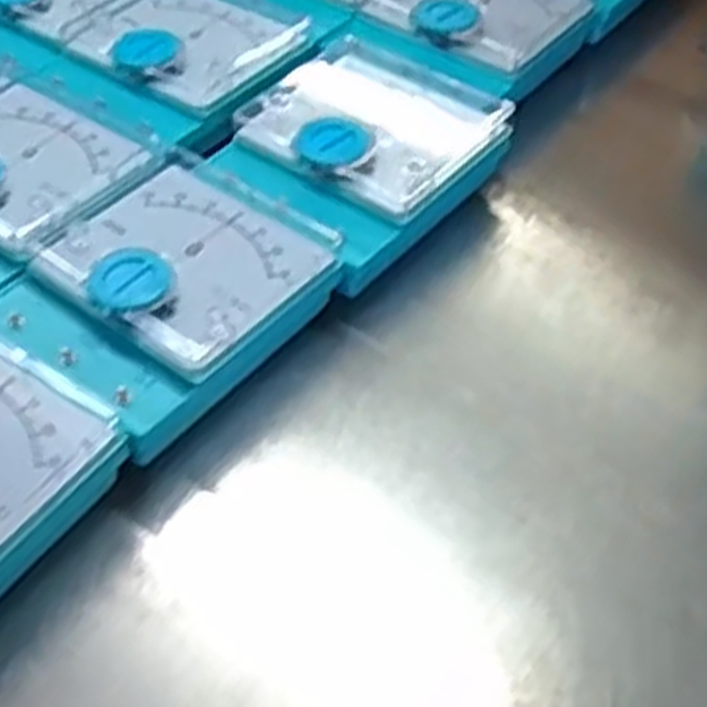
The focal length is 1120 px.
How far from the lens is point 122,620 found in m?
0.38

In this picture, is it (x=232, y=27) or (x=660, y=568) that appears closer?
(x=660, y=568)

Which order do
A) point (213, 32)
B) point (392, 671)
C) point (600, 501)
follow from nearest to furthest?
point (392, 671) < point (600, 501) < point (213, 32)

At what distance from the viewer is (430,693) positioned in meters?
0.37

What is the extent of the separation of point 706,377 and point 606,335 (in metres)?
0.04

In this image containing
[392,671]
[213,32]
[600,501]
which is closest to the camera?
[392,671]

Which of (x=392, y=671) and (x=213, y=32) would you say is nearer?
(x=392, y=671)

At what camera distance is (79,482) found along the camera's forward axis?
0.38 m

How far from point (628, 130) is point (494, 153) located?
9.9 centimetres

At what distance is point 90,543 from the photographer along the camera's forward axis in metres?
0.40

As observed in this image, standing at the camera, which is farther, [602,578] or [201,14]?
[201,14]

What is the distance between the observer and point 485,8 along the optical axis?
0.56 meters

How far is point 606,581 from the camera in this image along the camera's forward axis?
39.5cm

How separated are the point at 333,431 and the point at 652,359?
133 mm

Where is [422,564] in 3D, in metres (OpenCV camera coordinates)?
(0.023, 0.072, 0.394)

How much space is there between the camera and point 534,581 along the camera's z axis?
394mm

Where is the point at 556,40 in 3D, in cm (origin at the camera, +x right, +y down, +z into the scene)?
(10.1, -15.6, 54.5)

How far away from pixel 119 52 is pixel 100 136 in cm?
5.7

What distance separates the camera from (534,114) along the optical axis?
1.927 feet

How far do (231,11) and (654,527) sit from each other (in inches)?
13.02

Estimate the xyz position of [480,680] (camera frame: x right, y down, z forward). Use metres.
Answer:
(0.040, 0.103, 0.369)

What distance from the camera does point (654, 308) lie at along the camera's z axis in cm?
47.4

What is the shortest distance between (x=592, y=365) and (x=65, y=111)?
26.4 cm
